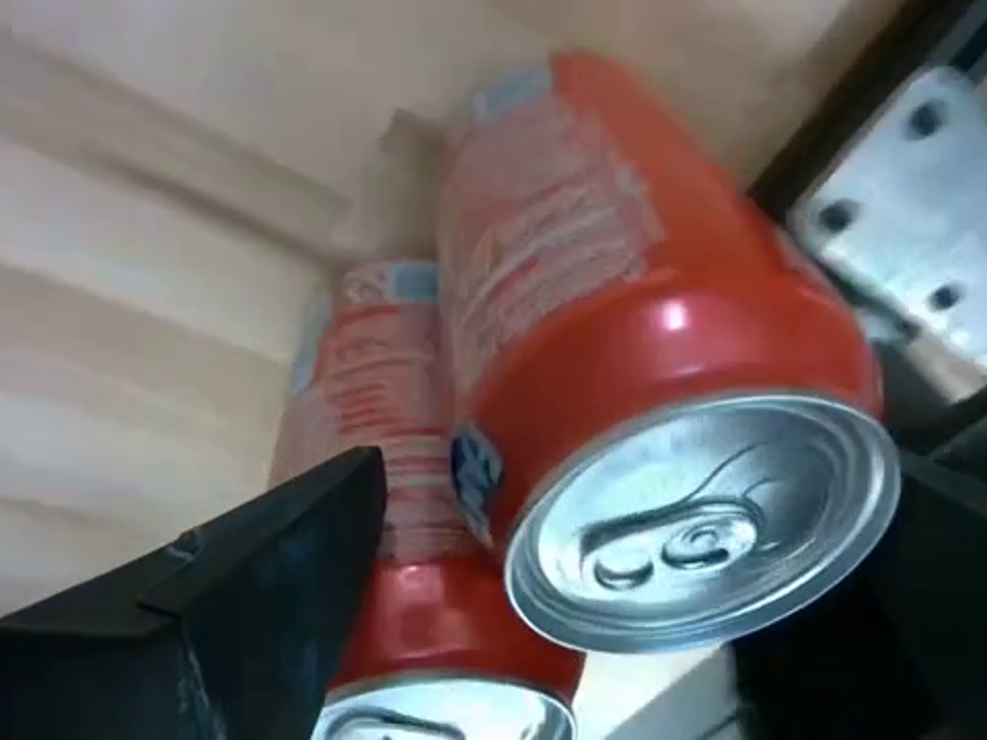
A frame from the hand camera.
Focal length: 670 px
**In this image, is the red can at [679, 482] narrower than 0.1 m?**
yes

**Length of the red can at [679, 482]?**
about 0.118 m

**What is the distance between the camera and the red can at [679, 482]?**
about 0.088 m

